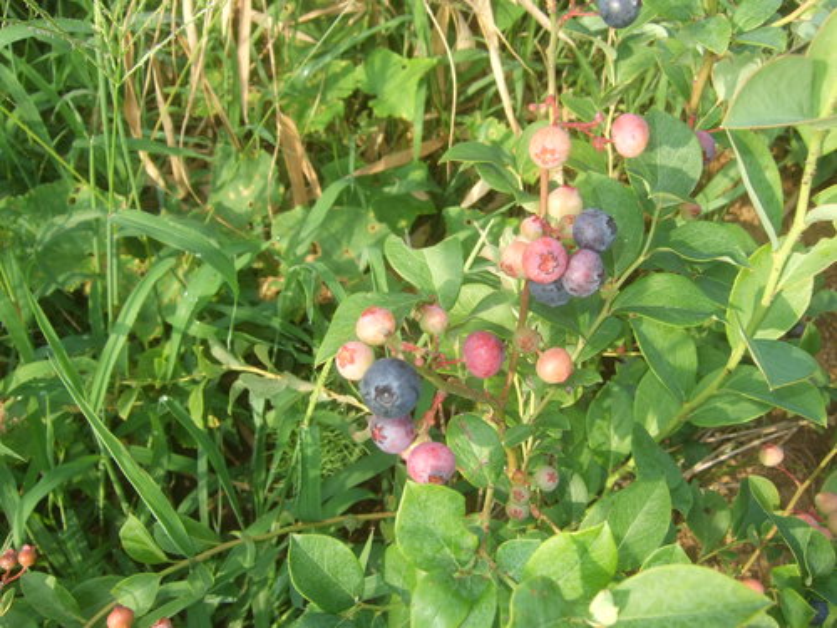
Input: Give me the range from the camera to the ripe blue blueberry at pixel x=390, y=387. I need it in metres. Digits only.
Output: 0.310
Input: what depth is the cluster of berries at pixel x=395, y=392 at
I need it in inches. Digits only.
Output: 12.2
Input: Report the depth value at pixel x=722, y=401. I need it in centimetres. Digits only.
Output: 39.3
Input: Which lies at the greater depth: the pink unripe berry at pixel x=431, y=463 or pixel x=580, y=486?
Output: pixel x=580, y=486
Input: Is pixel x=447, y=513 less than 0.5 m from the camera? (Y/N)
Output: Y
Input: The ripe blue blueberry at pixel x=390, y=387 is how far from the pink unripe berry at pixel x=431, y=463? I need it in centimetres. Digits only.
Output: 3.2
